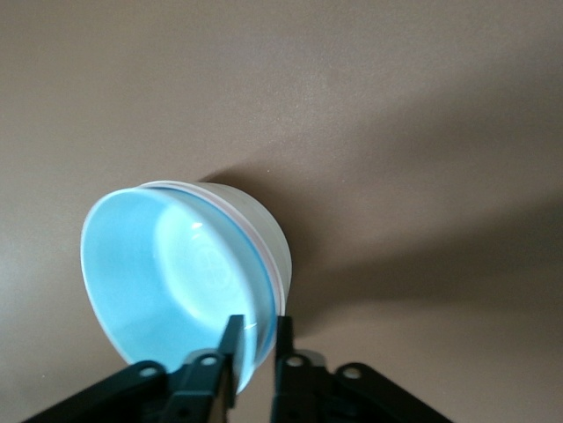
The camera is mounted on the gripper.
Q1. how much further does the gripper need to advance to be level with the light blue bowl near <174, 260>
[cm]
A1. 6.2

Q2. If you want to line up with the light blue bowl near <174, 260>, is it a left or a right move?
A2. left

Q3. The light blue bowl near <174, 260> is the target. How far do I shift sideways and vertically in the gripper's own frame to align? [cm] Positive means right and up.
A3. -6.0, 2.2

